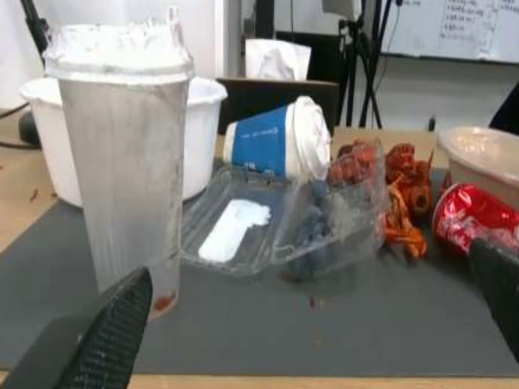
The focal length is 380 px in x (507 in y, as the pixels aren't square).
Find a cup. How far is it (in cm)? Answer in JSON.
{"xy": [285, 140], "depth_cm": 48.9}
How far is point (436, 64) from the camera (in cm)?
276.6
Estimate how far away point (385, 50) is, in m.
2.54
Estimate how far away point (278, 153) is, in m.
0.49
